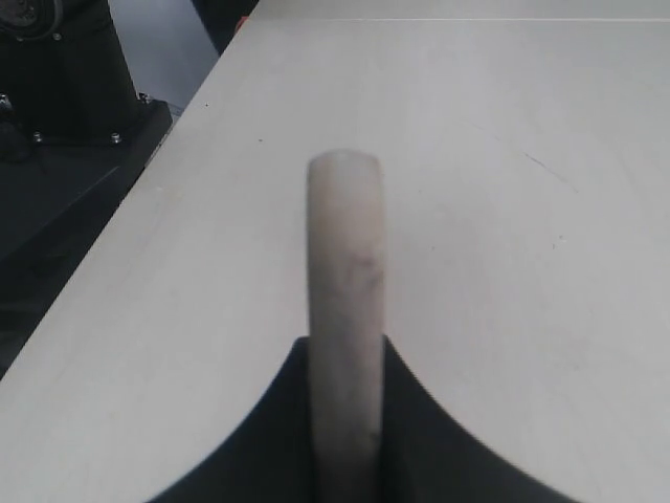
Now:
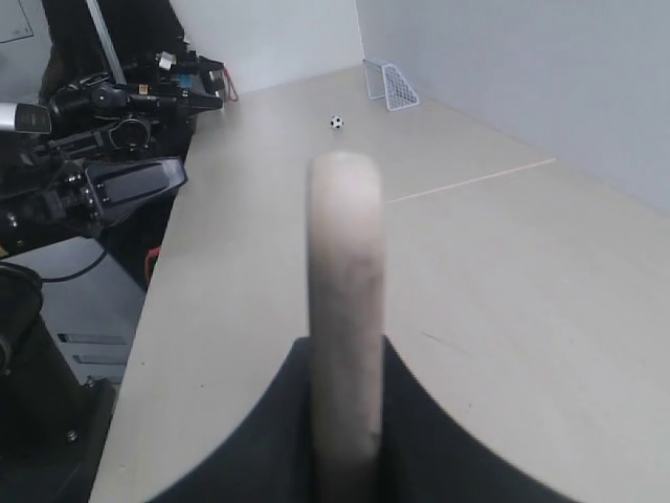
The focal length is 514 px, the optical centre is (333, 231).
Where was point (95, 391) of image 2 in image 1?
[150, 109]
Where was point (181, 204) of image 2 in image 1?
out of view
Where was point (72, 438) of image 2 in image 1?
[116, 141]
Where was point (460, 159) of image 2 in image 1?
out of view
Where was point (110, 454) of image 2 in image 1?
[151, 171]
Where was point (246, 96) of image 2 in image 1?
out of view
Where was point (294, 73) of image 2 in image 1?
out of view
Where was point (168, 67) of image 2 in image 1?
out of view
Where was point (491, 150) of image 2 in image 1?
out of view
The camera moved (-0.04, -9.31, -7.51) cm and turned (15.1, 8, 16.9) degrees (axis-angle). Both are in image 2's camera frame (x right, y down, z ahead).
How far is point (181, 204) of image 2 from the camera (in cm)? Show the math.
In image 1: out of view, so can't triangulate
Depth ~ 109.7 cm
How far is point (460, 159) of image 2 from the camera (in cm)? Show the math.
In image 1: out of view, so can't triangulate
Depth ~ 101.1 cm
